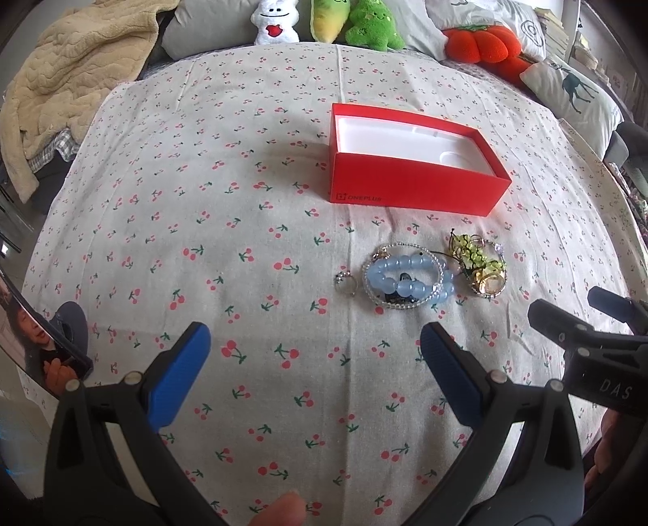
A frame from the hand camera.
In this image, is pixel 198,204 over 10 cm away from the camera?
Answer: Yes.
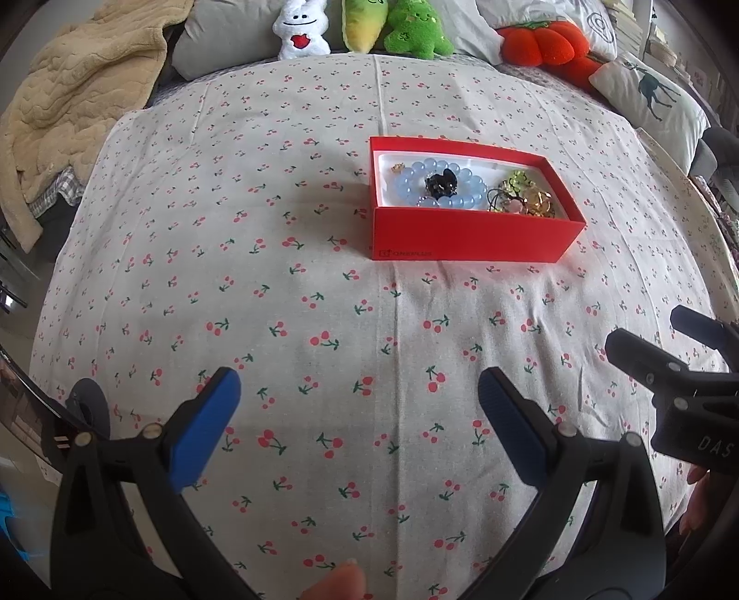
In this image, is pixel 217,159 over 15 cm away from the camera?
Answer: Yes.
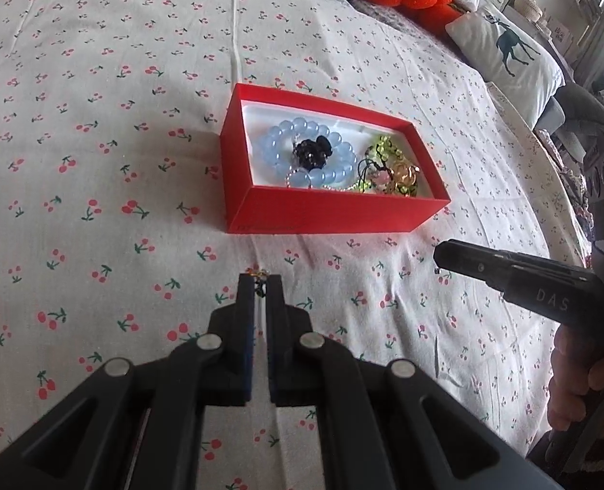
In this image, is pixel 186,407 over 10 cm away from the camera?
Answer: No.
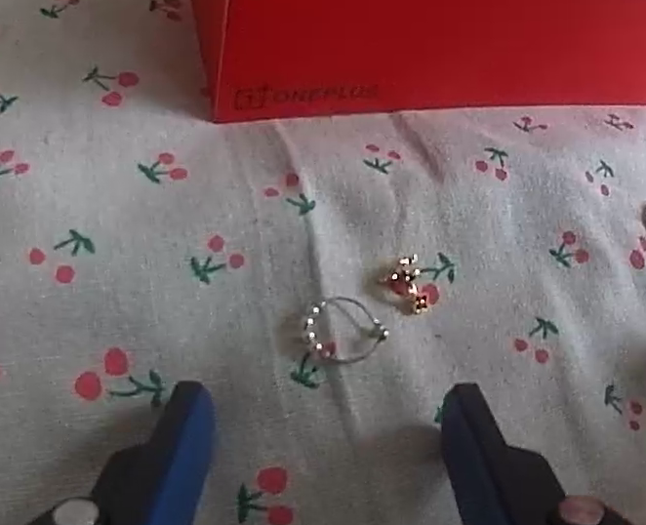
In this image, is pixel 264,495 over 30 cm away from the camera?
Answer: No.
